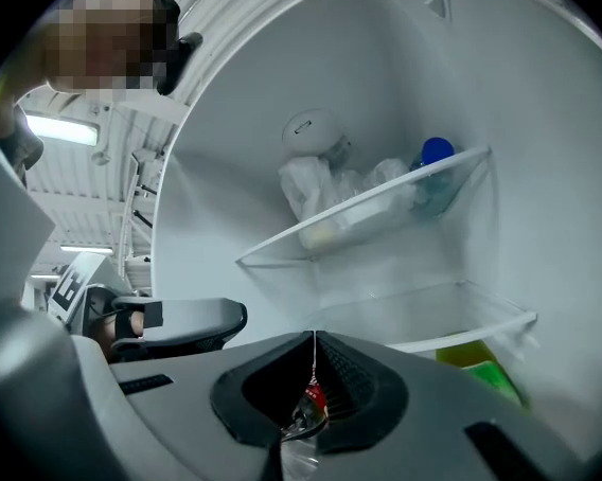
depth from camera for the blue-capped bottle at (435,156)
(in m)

I'd say 0.16 m.

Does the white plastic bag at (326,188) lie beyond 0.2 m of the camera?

Yep.

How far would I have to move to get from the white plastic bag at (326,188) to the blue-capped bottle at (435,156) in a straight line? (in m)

Roughly 0.20 m.

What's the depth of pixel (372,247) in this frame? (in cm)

It's 42 cm away.

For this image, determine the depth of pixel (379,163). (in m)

Close to 0.23 m.

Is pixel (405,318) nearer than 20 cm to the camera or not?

Nope.

